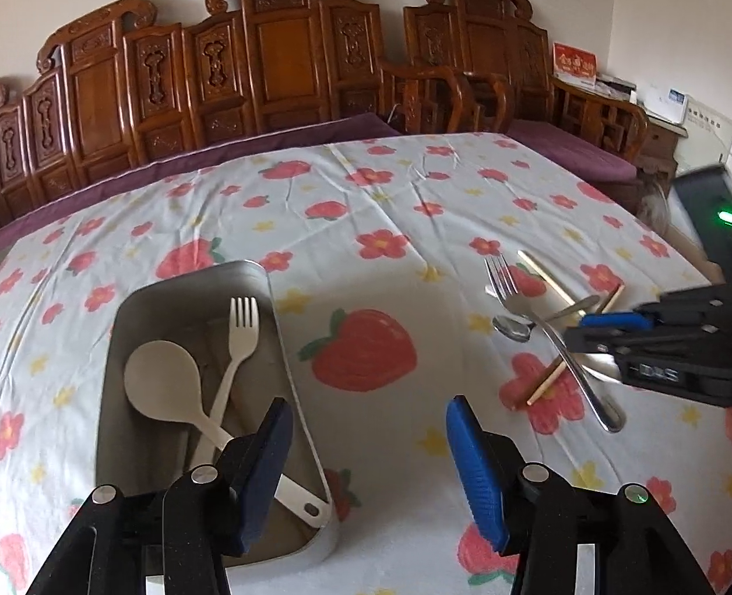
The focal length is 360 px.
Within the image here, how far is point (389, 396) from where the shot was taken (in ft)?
0.762

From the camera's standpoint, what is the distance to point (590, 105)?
3.565 ft

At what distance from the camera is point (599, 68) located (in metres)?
1.315

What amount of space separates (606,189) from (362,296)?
3.464ft

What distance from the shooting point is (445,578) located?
142mm

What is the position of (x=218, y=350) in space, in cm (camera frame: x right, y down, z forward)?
(-11.5, 4.0, 26.1)

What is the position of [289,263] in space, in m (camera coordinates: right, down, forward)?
(-0.074, -0.033, 0.345)

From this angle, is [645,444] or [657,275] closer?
[645,444]

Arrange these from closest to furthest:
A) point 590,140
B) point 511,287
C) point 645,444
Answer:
point 645,444, point 511,287, point 590,140

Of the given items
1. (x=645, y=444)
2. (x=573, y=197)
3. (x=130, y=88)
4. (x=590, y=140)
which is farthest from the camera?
(x=590, y=140)

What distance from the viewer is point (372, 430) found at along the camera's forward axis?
21.4 cm

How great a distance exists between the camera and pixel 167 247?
0.381 metres

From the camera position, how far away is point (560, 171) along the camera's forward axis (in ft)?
1.851

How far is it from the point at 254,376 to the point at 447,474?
148 millimetres

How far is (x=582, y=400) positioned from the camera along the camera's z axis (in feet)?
0.722

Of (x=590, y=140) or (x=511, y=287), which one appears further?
(x=590, y=140)

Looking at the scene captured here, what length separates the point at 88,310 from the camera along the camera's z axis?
0.304 meters

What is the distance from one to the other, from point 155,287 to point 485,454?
10.04 inches

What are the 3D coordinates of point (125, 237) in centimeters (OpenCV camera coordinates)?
(-33.2, -8.7, 41.1)

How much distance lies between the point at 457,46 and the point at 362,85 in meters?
0.435

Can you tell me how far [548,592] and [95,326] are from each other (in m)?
0.391

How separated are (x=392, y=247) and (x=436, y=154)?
1.016 ft

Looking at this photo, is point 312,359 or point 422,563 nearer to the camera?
point 422,563
